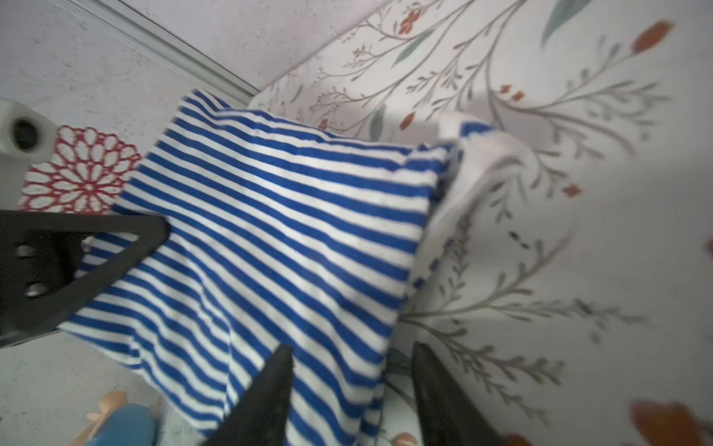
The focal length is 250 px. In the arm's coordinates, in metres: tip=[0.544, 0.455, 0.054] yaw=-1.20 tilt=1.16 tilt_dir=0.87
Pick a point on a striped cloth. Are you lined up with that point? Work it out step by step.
Striped cloth: at (295, 208)
Spot straight below the gripper: (354, 361)
Offset right in the image ≈ -0.031 m
Offset up in the image ≈ 0.069 m
Image right, in the arm's axes = (cos(yaw), sin(yaw)) = (cos(-1.20), sin(-1.20)) = (0.362, -0.932)
Image up, in the arm's axes = (-sin(yaw), cos(yaw)) = (0.932, 0.362)
Move = offset right · image right + offset up · image up = -0.031 · (0.362, -0.932) + 0.069 · (0.932, 0.362) = (0.053, 0.054) m
Goal = tip + move = (0.544, 0.455) + (0.053, 0.054) = (0.597, 0.509) m
Distance to move = √(0.053² + 0.054²) = 0.076 m
Lined up (within 0.02 m)? 0.076 ≥ 0.02, so no
